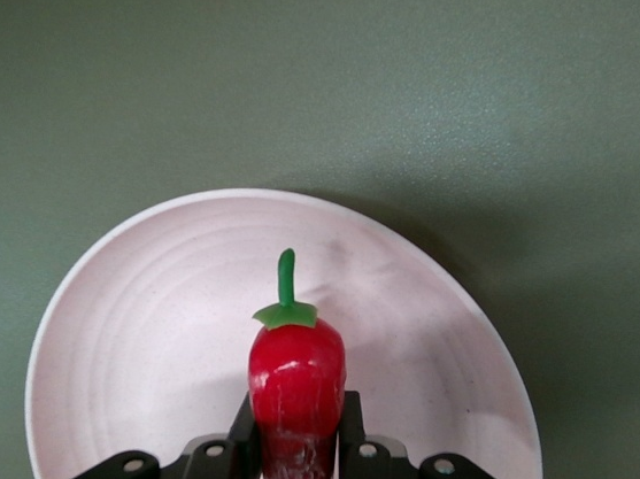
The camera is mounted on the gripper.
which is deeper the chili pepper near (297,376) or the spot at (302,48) the spot at (302,48)
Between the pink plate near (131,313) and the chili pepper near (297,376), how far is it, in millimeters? 91mm
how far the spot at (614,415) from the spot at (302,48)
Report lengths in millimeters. 176mm
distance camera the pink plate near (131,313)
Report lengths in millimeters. 179mm
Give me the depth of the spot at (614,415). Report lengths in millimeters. 156mm
